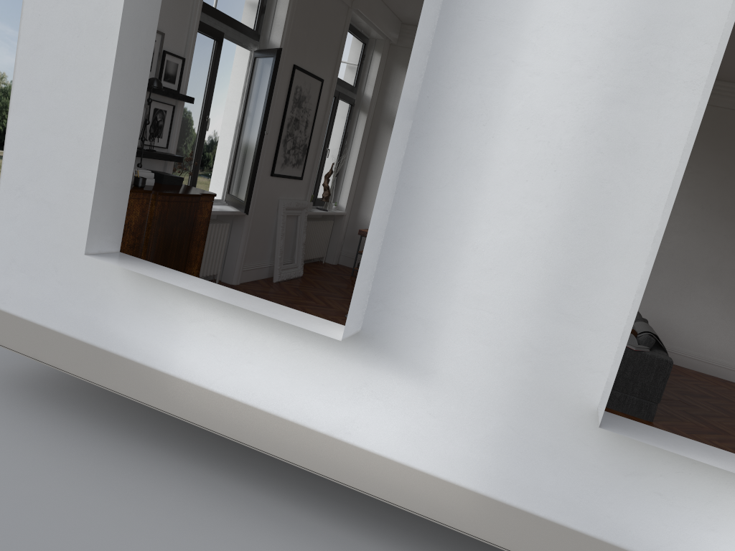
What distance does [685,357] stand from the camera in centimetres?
930

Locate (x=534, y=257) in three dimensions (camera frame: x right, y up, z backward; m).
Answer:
(0.83, 0.16, -3.16)

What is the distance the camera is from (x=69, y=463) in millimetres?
3867

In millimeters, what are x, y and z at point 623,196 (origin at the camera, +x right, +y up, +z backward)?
(1207, 440, -3003)

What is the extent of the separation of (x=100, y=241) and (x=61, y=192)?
565 mm

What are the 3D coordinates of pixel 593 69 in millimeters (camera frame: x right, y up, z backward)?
(1061, 1032, -2983)

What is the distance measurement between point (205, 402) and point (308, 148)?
519 cm

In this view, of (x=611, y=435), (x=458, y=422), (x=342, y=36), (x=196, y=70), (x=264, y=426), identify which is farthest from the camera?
(x=342, y=36)

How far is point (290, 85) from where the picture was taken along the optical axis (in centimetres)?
747

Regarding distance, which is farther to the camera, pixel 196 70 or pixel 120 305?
pixel 196 70

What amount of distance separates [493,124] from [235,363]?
1989 millimetres

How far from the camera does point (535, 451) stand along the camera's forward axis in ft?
10.7

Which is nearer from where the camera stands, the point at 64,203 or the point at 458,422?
the point at 458,422

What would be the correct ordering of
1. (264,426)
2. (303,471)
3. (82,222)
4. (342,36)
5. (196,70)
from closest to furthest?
(264,426) < (82,222) < (303,471) < (196,70) < (342,36)

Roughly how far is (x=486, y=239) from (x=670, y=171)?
0.90m

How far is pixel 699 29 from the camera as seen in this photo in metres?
2.83

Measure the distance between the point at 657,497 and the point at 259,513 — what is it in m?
2.22

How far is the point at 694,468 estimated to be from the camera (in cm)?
304

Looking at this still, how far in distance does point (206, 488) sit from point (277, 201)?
4.72 m

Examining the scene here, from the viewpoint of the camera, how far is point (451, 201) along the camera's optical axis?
10.7 feet

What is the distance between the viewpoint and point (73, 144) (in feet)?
13.0

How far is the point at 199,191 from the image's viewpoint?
17.5ft

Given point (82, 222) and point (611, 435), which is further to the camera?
point (82, 222)
